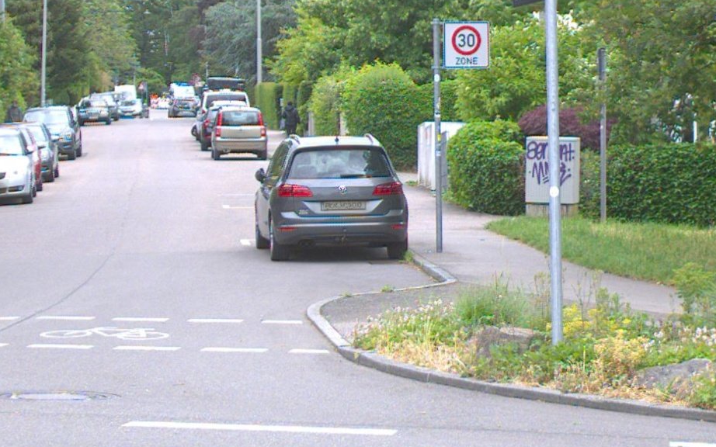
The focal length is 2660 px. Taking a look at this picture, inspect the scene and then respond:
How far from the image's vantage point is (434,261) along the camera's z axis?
108ft

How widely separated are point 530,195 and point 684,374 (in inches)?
1072

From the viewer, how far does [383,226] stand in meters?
33.2

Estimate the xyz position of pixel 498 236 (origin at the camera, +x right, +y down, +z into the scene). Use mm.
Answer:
(1985, 180, 37610)

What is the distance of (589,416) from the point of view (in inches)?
640

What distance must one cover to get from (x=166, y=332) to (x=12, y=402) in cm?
640

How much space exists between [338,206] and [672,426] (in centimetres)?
1767

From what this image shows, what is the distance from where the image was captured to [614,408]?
16.6m

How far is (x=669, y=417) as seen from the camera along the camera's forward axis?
1618 centimetres

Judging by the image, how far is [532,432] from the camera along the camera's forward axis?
15.0 meters

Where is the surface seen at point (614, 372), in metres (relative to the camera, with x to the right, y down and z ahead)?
(1.65, 0.96, 17.12)

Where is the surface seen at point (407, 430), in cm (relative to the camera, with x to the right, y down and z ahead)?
(27, 115, 1487)

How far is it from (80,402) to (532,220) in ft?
75.6

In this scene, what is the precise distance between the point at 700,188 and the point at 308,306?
17984 mm

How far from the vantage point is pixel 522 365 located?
17807 millimetres

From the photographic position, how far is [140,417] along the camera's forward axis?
15.2 metres

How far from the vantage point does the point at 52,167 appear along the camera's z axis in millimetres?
53643
